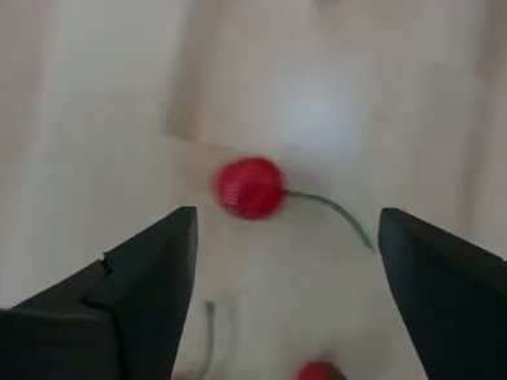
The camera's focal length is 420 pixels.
claw tip to the red cherry distance: 3.0 cm
